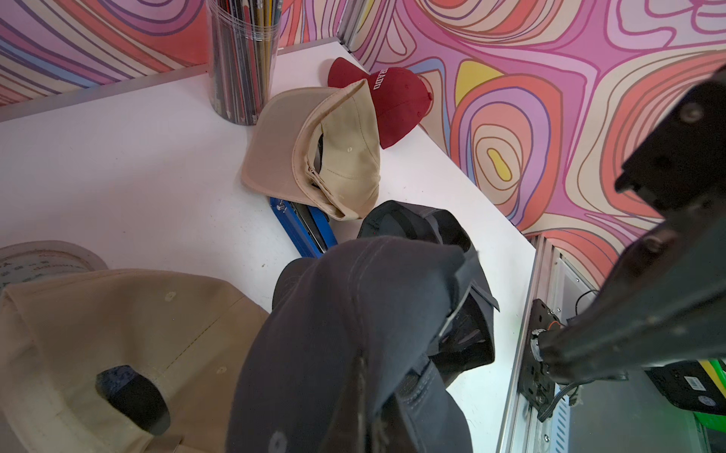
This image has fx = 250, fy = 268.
Between point 155,239 and point 301,159, the one lying at greater depth is point 301,159.
Between point 583,418 and point 450,117, the one lying at greater depth is point 450,117.
Between point 546,320 and point 118,84, the one lying at greater depth is point 546,320.
The 3D distance between point 301,159 and point 118,84 comes to 27 cm.
Between point 583,418 and point 608,158, the distance is 47 cm.
From the lens, point 608,158 is about 52 cm away.
